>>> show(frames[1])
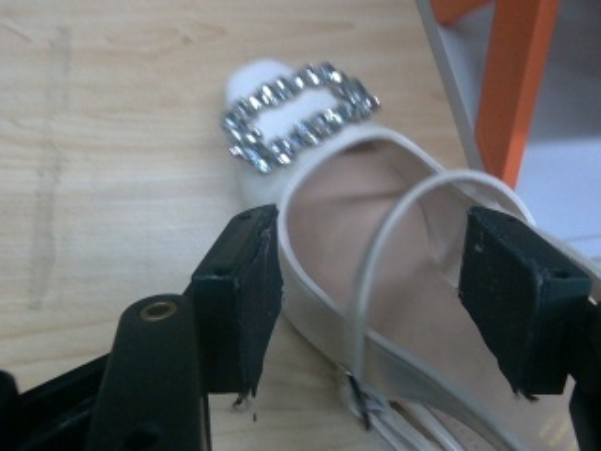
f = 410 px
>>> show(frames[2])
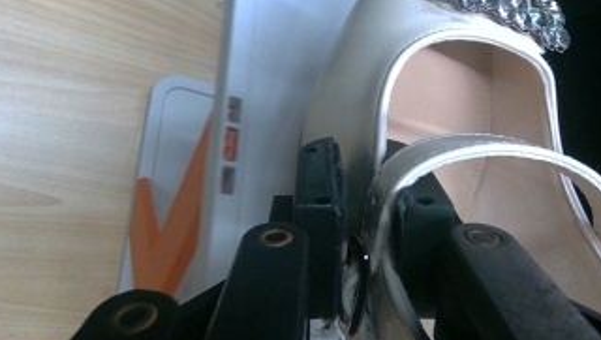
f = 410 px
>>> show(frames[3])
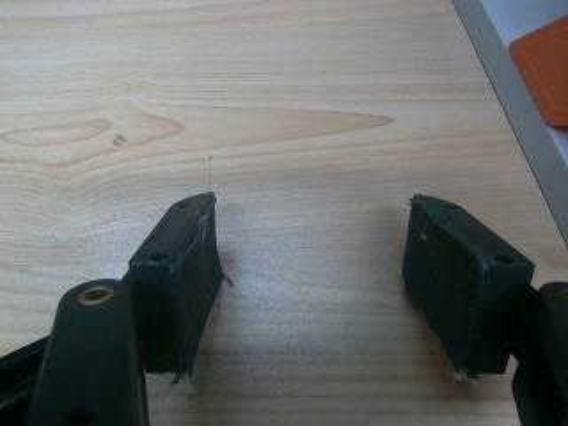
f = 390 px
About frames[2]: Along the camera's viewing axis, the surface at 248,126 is 14.9 centimeters out.
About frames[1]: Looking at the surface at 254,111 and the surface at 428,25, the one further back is the surface at 428,25.
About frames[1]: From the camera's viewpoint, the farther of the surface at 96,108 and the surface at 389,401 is the surface at 96,108.
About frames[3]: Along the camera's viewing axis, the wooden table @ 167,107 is 13.6 centimeters out.
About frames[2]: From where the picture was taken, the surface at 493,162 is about 15.8 centimeters away.
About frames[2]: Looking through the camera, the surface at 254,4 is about 16.3 centimeters away.
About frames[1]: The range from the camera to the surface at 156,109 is 20.9 centimeters.
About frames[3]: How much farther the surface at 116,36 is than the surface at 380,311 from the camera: 5.1 centimeters.
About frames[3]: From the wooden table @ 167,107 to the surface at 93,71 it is 3.6 centimeters.
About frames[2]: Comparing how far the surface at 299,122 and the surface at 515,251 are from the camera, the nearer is the surface at 515,251.
